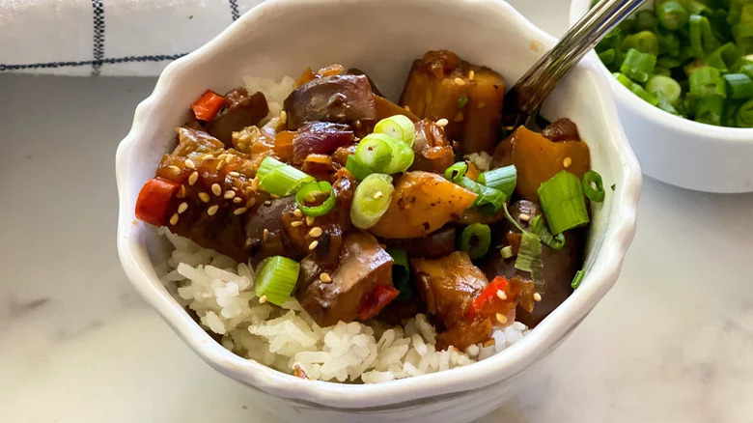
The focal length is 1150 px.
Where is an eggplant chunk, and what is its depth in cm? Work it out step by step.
Location: (551, 267)
Opposite edges: (528, 201), (545, 316)
Apparent size = √((545 - 528)² + (316 - 201)²) = 116 px
True size ≈ 3.0 cm
Depth = focal length × true size / apparent size = 1150 × 3.0 / 116 = 29.7 cm
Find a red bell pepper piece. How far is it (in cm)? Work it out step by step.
Location: (155, 200)
Opposite edges: (145, 221), (165, 180)
Apparent size = √((165 - 145)² + (221 - 180)²) = 46 px
True size ≈ 1.2 cm
Depth = focal length × true size / apparent size = 1150 × 1.2 / 46 = 30.0 cm
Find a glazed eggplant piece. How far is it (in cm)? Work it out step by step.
Location: (457, 98)
Opposite edges: (413, 63), (498, 131)
Apparent size = √((498 - 413)² + (131 - 63)²) = 109 px
True size ≈ 3.1 cm
Depth = focal length × true size / apparent size = 1150 × 3.1 / 109 = 32.7 cm
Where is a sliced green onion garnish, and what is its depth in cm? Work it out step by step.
Location: (563, 202)
Opposite edges: (558, 173), (568, 229)
Apparent size = √((568 - 558)² + (229 - 173)²) = 57 px
True size ≈ 1.5 cm
Depth = focal length × true size / apparent size = 1150 × 1.5 / 57 = 30.3 cm
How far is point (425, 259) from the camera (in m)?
0.296
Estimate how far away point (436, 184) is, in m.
0.291
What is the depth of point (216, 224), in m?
0.295
